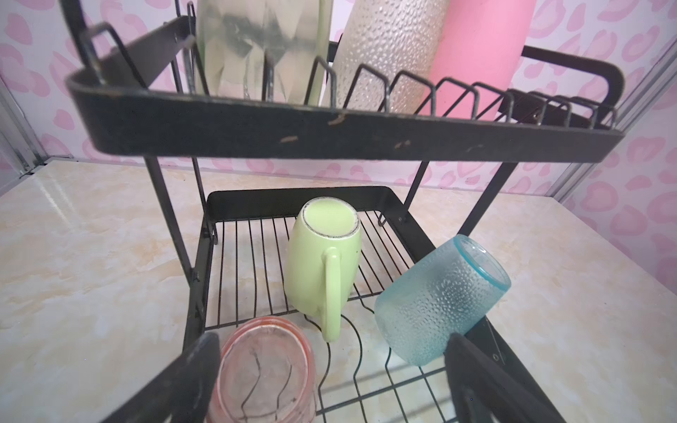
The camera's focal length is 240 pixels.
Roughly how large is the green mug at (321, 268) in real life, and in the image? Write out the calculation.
Real span ≈ 11.8 cm
Edges: (314, 317), (332, 197)
Apparent span = √((332 - 314)² + (317 - 197)²) = 121 px
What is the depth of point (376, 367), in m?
0.25
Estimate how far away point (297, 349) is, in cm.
15.4
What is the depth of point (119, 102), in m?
0.06
